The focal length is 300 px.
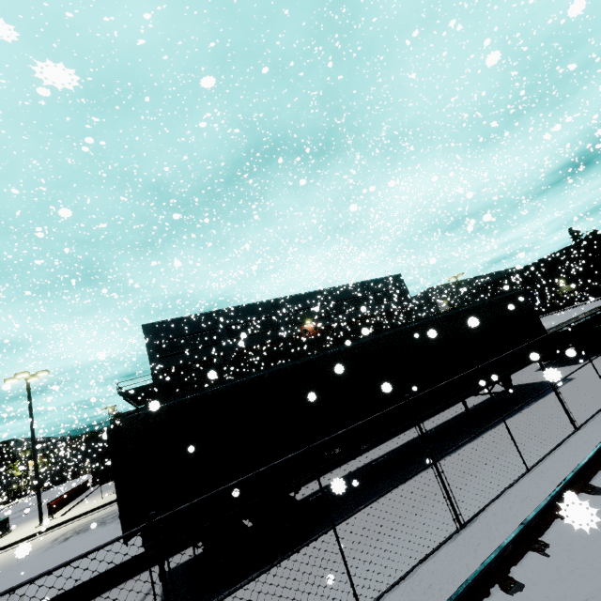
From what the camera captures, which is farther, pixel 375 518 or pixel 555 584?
pixel 375 518

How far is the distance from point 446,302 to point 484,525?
269 feet

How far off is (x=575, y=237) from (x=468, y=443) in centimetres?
9634

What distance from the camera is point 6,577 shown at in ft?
38.5

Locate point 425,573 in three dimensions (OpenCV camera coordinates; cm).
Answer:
(169, 369, 406)

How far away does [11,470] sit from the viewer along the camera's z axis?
72.5 metres

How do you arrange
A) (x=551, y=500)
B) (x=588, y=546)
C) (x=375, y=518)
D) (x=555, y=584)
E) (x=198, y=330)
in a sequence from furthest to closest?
1. (x=198, y=330)
2. (x=375, y=518)
3. (x=551, y=500)
4. (x=588, y=546)
5. (x=555, y=584)

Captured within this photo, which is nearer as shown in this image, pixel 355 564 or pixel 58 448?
pixel 355 564

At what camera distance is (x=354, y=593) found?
3877 millimetres

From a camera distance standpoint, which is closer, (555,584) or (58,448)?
(555,584)

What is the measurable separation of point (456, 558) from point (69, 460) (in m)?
105

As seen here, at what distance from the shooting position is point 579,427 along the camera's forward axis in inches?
265

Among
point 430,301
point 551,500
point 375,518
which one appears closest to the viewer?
point 551,500

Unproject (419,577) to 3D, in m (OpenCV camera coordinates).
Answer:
(1.60, 3.73, 4.04)

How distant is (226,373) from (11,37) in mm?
36859

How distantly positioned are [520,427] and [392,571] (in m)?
6.91

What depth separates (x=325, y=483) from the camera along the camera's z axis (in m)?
10.2

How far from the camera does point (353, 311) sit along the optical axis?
46.2 meters

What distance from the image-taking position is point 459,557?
4082mm

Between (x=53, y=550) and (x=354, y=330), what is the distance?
3737 cm

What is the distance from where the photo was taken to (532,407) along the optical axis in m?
10.4

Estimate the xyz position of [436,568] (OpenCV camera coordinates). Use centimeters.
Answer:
(183, 361, 405)

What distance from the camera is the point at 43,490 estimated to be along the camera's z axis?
70.4 metres
